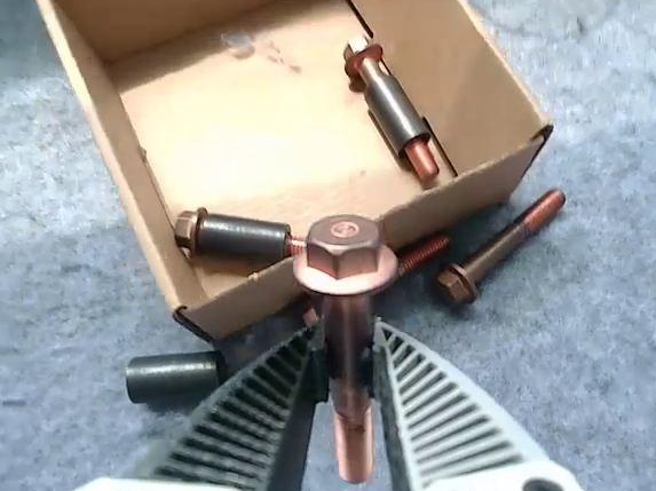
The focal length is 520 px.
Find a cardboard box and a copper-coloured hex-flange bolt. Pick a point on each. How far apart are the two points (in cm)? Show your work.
Cardboard box: at (220, 104), depth ≈ 25.0 cm
Copper-coloured hex-flange bolt: at (459, 280), depth ≈ 21.2 cm
Offset in the image plane ≈ 13.7 cm
Depth offset = 25.0 - 21.2 = 3.8 cm
Distance = sqrt(offset in the image plane^2 + depth offset^2) = sqrt(13.7^2 + 3.8^2) = 14.2 cm
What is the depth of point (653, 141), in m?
0.252
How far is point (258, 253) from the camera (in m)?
0.213
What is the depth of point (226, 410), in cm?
9.6
